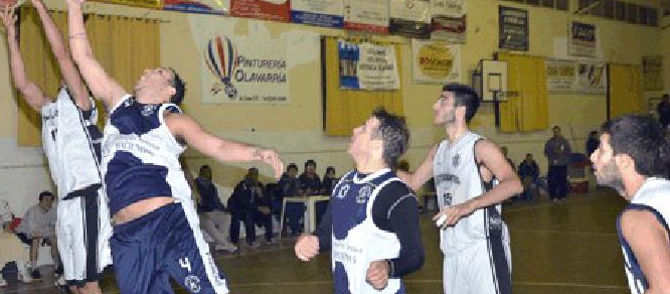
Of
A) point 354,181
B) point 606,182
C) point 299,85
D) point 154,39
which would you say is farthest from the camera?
point 299,85

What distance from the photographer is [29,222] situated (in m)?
11.0

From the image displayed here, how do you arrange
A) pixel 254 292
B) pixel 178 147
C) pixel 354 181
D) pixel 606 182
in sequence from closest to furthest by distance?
pixel 606 182 → pixel 354 181 → pixel 178 147 → pixel 254 292

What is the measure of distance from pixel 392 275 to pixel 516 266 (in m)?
7.46

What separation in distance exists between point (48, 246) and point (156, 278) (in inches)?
302

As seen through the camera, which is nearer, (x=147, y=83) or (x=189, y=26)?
(x=147, y=83)

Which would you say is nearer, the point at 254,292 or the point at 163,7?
the point at 254,292

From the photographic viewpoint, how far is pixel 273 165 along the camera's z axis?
397 centimetres

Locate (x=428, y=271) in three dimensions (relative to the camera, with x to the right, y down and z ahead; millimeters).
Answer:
(1091, 1456, 10402)

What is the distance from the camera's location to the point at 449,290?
4674 millimetres

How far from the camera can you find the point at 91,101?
18.7ft

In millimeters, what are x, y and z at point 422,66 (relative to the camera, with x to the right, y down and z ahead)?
(1834, -1684, 18849)

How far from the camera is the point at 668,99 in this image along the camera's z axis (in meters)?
23.4

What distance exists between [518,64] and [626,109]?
557 cm

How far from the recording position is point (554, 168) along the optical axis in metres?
20.1

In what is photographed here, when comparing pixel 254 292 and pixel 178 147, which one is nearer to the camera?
pixel 178 147

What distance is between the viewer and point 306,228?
47.3 ft

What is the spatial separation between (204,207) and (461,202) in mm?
8757

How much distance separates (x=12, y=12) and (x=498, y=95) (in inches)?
628

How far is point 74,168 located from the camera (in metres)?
5.57

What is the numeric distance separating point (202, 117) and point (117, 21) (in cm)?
214

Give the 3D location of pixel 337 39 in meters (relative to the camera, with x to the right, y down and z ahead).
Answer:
(0.05, -2.01, 16.81)

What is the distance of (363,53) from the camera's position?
17.4 m
